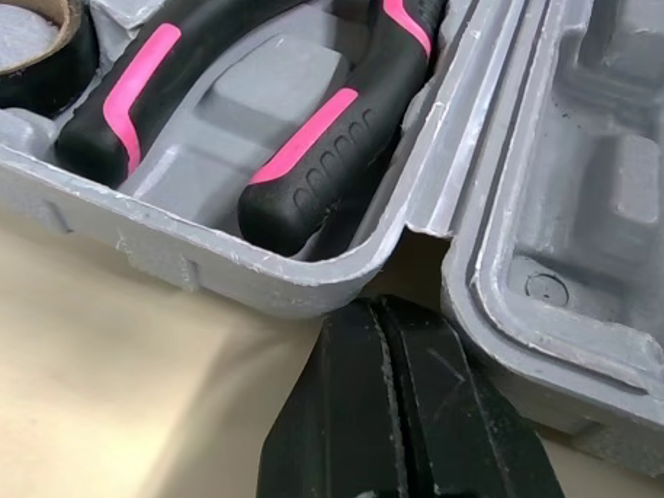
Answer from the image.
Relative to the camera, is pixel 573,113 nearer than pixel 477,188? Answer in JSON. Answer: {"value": false}
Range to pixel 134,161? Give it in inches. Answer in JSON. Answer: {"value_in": 3.8}
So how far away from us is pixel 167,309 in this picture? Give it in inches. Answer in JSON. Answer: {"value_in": 3.8}
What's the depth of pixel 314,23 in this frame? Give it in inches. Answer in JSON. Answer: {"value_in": 5.0}
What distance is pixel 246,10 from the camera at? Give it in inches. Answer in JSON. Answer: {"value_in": 4.5}
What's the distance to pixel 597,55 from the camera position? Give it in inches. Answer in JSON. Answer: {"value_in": 5.1}
